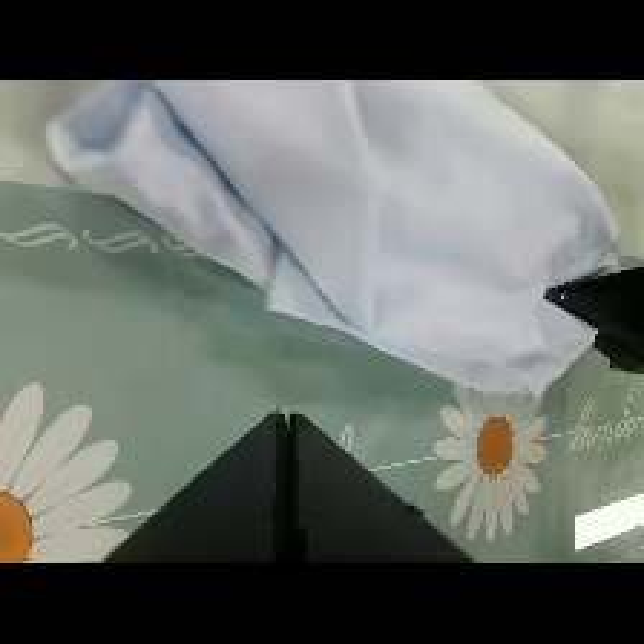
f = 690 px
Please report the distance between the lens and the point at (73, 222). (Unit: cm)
27.3 centimeters from the camera.
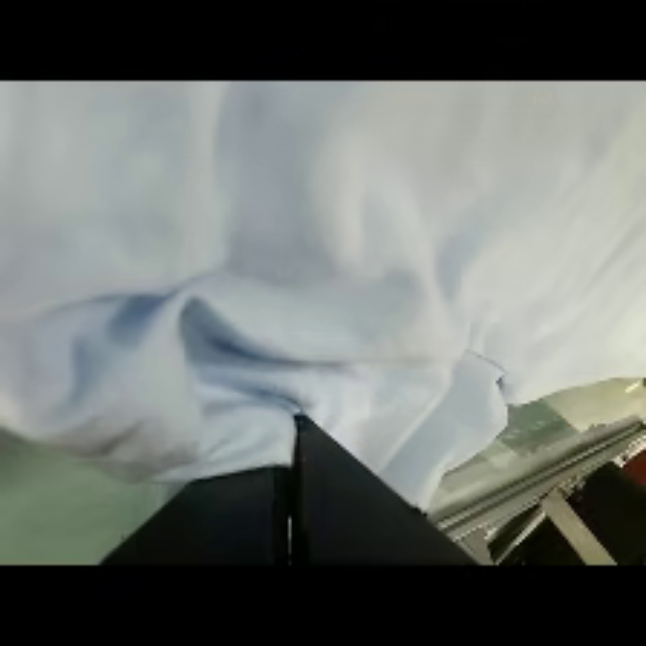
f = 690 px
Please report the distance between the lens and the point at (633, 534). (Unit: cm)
57.3 centimeters from the camera.
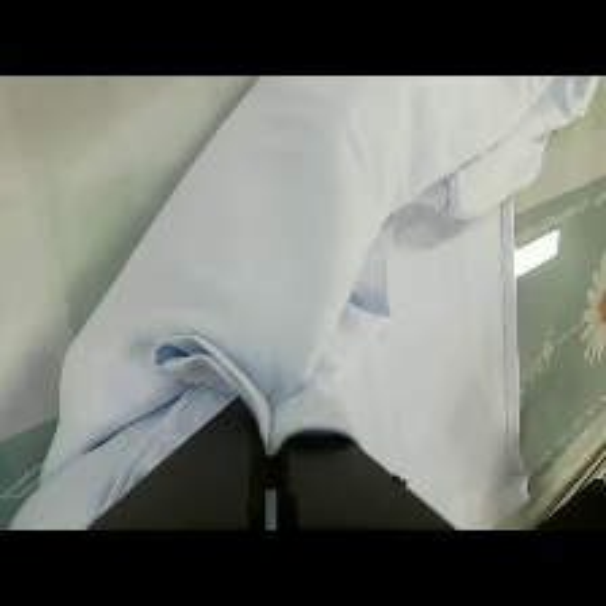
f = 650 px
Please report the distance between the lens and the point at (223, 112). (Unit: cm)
26.1 centimeters from the camera.
